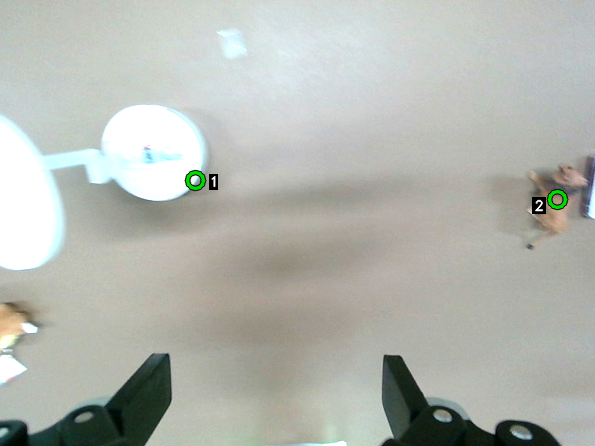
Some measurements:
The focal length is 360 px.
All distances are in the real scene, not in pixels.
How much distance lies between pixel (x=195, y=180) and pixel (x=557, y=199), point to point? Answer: The direct distance between pixel (x=195, y=180) and pixel (x=557, y=199) works out to 47.1 cm.
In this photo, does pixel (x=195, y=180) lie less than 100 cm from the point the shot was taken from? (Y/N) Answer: Y.
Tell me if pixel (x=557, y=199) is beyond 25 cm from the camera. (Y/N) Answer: Y.
